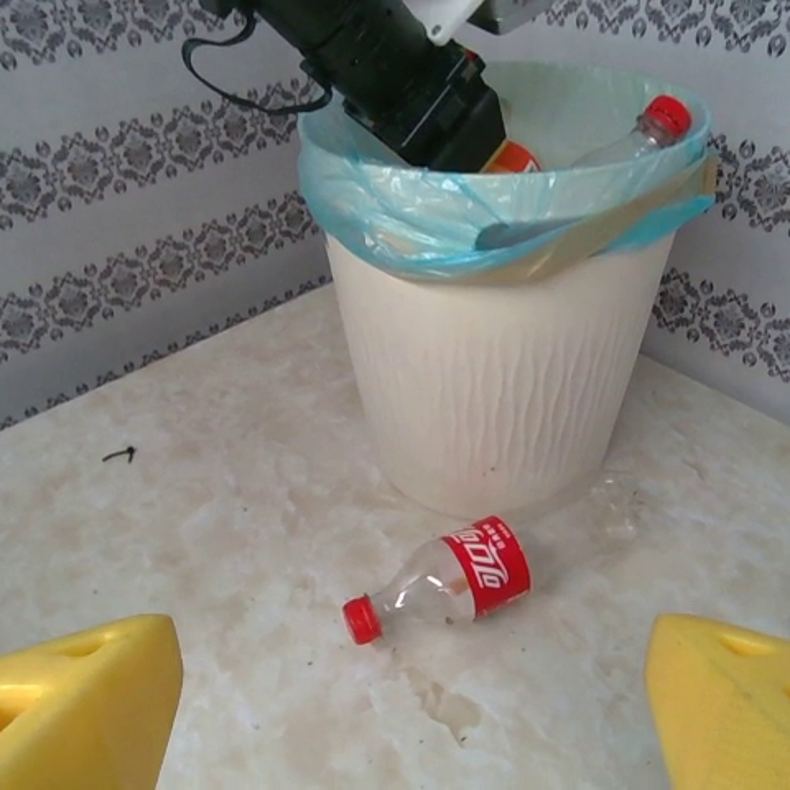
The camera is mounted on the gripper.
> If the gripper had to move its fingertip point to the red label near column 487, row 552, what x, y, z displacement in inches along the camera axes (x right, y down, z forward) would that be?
2.1, 2.7, 13.9
